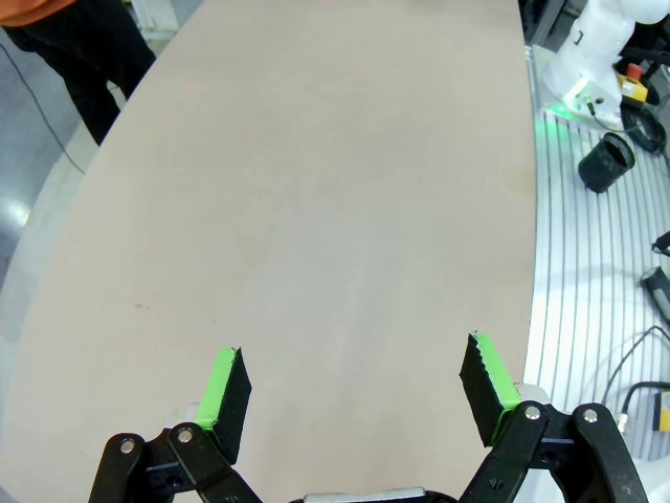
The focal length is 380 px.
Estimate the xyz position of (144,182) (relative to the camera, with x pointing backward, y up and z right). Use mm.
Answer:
(-450, 97, -249)

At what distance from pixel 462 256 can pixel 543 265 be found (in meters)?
0.265

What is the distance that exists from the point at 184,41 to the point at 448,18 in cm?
47.6

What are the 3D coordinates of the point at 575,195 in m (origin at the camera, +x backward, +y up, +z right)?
(-0.637, 0.121, 0.472)

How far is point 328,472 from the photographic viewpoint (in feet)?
1.122

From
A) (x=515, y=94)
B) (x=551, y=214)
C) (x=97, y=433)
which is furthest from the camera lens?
(x=551, y=214)

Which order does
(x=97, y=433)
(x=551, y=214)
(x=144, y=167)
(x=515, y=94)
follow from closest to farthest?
(x=97, y=433)
(x=144, y=167)
(x=515, y=94)
(x=551, y=214)

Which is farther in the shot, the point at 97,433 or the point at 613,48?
the point at 613,48

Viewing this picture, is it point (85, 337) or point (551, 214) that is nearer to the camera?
point (85, 337)

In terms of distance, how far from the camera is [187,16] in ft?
5.366

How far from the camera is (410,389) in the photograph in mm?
373

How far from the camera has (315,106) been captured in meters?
0.495

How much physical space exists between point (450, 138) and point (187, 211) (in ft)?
1.162

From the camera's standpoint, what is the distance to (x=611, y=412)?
483 millimetres

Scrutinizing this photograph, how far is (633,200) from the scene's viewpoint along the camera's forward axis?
64.3 cm

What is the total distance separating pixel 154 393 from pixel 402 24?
2.187 feet

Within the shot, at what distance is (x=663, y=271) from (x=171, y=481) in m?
0.820

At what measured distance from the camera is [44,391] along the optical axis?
0.353 metres

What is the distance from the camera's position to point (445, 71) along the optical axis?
529 mm

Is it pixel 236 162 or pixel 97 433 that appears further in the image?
pixel 236 162

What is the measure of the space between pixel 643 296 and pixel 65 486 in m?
0.981

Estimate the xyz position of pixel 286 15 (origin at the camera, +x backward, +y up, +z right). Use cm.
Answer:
(-57.2, 42.5, -8.5)

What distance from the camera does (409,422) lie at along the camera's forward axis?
1.183ft
